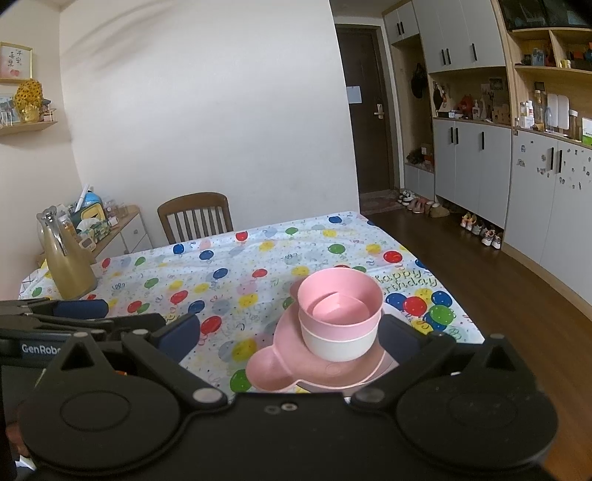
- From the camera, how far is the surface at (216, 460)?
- 37 mm.
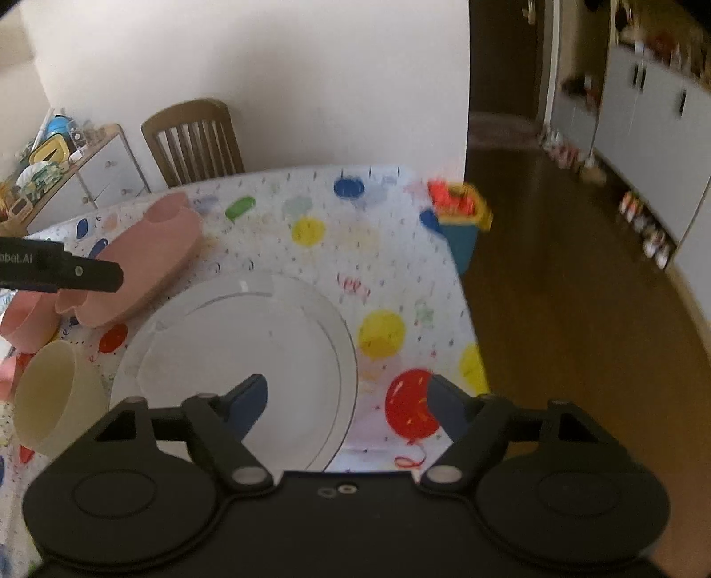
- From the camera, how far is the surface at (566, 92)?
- 1717 mm.
